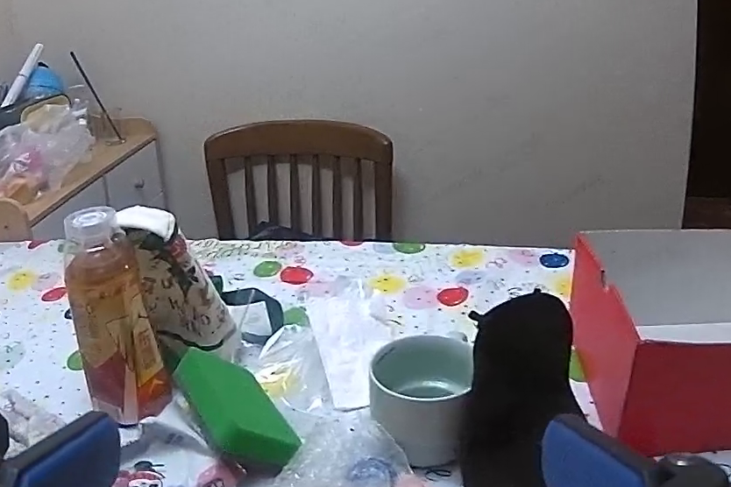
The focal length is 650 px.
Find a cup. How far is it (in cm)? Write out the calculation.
Position in the image: (419, 414)
Edges: (370, 401), (464, 401)
Size in pixels = 464 - 370 = 94 px
True size: about 6.6 cm
Depth = focal length * true size / size in pixels = 650 * 6.6 / 94 = 45.6 cm
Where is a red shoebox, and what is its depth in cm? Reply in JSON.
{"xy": [706, 304], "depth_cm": 58.4}
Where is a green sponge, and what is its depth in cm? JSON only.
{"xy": [244, 427], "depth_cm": 43.7}
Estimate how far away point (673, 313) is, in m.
0.592
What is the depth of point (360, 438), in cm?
49.0
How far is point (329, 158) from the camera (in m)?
1.419
